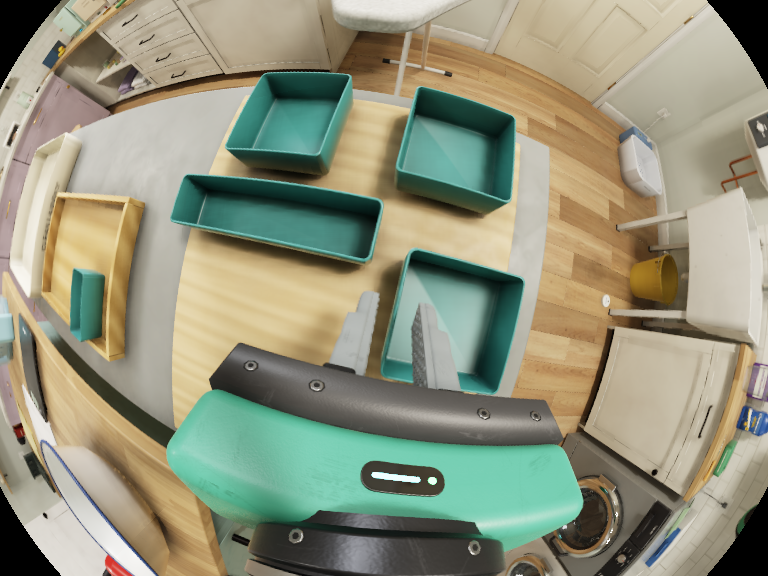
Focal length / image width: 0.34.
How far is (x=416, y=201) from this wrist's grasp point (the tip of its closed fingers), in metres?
0.119

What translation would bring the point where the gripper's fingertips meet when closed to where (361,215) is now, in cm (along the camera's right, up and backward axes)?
(-2.8, 8.0, -6.3)

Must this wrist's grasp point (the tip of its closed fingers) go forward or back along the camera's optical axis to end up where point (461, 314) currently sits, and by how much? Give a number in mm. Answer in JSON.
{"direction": "forward", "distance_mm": 65}

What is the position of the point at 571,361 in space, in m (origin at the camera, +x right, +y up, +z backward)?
(0.960, -0.376, -1.058)

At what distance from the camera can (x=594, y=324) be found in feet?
3.485

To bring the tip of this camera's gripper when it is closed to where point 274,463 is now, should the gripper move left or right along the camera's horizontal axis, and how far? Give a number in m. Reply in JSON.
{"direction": "left", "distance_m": 0.031}

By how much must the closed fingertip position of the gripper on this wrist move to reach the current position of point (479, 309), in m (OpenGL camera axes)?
(0.081, -0.005, -0.066)

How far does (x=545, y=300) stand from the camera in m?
1.055

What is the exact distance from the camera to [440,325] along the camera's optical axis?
0.750ft

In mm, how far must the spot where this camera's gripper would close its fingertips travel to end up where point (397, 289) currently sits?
55

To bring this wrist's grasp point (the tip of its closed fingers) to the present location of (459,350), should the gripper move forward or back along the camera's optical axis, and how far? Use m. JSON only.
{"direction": "forward", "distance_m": 0.065}

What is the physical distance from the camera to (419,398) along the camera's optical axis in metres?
0.072

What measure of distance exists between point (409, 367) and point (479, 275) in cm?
10.3

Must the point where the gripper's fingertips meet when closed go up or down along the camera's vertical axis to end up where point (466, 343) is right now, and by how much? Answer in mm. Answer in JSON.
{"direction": "down", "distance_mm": 37}

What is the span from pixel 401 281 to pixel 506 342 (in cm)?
10.1

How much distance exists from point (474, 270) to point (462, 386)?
96 mm

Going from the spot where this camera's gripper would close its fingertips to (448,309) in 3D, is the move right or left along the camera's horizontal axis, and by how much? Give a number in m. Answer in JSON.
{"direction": "right", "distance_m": 0.050}

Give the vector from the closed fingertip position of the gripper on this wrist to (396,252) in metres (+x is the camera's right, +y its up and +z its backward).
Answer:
(0.004, 0.046, -0.067)

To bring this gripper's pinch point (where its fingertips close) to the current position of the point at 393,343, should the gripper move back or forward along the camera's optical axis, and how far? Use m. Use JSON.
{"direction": "forward", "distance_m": 0.064}

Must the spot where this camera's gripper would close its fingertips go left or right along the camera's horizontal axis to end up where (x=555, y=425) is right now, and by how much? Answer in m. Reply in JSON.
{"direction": "right", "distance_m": 0.050}
